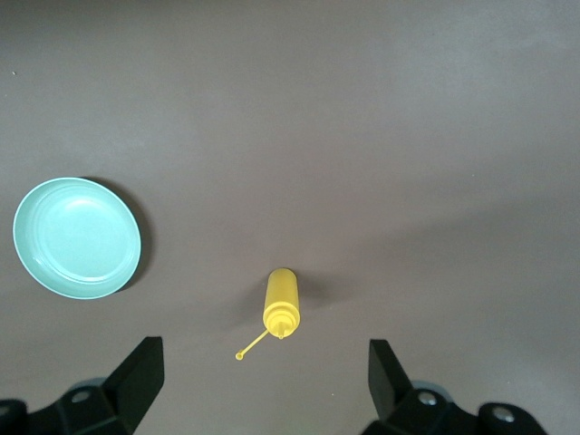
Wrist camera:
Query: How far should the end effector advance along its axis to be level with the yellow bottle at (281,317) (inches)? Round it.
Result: About 10 in.
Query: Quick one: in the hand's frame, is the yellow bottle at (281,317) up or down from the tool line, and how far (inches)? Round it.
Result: 4 in down.
